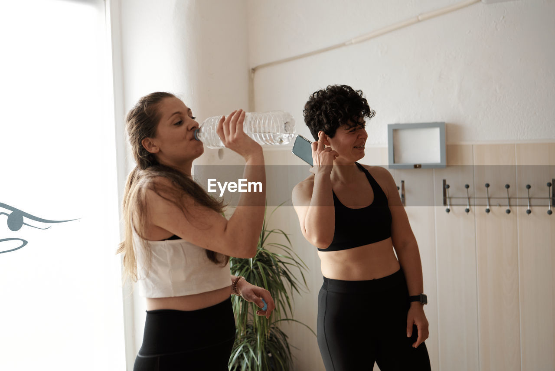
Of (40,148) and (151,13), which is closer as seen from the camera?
(40,148)

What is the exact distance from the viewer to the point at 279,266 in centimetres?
237

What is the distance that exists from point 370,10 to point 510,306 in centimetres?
177

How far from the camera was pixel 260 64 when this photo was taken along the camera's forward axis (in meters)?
2.82

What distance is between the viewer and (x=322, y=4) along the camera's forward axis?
103 inches

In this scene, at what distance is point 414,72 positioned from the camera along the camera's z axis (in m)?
2.39

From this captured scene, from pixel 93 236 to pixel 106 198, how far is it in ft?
0.69

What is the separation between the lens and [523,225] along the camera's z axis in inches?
87.4

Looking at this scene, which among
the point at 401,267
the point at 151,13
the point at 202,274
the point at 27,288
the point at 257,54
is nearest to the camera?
the point at 202,274

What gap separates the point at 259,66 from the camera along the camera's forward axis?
2.82 metres

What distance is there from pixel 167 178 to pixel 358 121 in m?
0.77

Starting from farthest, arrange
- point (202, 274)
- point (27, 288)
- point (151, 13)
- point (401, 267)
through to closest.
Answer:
point (151, 13)
point (27, 288)
point (401, 267)
point (202, 274)

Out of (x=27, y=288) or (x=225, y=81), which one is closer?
(x=27, y=288)

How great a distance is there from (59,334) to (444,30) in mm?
2466

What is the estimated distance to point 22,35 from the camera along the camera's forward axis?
6.37 feet

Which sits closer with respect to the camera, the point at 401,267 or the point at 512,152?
the point at 401,267

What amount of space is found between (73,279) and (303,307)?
1.34m

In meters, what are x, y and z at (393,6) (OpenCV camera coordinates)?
(0.65, -0.99, 2.43)

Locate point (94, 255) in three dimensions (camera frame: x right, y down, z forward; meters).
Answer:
(-0.94, 0.36, 2.25)

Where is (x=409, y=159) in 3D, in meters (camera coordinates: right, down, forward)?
(0.73, -0.15, 2.41)

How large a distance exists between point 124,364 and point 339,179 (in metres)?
1.65

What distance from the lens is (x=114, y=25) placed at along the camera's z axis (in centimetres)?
237

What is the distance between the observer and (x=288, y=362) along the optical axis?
8.91 ft
